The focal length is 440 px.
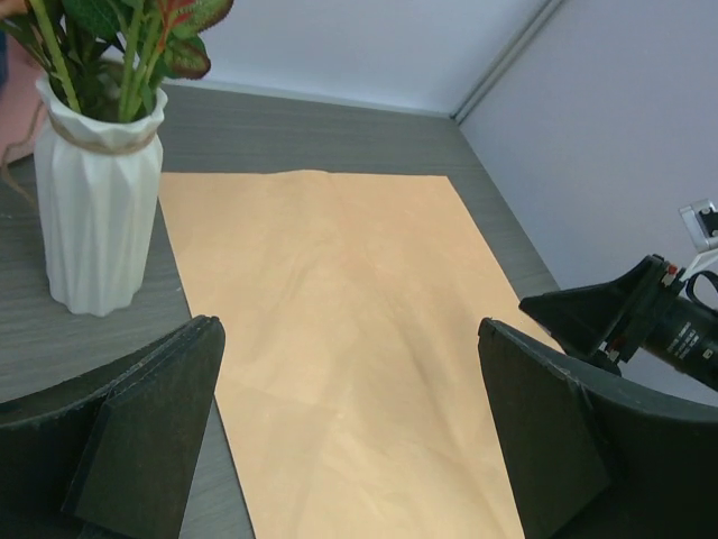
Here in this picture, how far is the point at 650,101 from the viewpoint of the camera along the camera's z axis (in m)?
0.729

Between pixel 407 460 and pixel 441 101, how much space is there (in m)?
0.773

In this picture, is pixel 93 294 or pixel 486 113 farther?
pixel 486 113

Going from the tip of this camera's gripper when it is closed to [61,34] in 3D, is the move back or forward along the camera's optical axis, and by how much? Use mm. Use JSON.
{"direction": "forward", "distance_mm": 88}

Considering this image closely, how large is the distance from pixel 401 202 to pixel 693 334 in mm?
464

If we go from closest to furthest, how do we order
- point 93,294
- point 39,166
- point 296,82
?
point 39,166
point 93,294
point 296,82

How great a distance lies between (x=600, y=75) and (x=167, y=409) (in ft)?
3.005

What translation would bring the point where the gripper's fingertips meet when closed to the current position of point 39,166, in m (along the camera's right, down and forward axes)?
(-0.206, -0.087, 0.135)

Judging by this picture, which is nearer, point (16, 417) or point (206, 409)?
point (16, 417)

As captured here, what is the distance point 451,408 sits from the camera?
56.3 cm

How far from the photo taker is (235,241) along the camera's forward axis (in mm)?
538

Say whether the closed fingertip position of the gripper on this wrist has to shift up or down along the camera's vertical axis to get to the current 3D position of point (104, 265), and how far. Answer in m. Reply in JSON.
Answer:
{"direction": "up", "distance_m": 0.023}

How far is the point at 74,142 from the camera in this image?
257mm

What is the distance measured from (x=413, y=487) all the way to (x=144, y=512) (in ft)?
1.456

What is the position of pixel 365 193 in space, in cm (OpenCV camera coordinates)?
(0.8, -12.4, 70.2)

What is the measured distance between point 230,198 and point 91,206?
0.282 meters

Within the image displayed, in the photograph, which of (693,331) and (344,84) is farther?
(344,84)

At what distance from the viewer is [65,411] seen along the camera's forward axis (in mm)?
70

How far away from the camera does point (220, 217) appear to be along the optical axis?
54.7 cm

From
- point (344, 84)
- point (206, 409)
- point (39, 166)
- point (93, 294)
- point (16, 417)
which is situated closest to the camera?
point (16, 417)

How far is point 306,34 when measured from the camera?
0.690m

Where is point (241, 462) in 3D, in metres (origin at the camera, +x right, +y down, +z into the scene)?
(-0.112, 0.180, 0.414)

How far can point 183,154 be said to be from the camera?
57.1cm

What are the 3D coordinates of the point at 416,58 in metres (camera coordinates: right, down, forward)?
(0.108, -0.406, 0.835)

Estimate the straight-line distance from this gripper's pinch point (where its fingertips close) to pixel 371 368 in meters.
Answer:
0.401

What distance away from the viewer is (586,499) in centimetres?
8.1
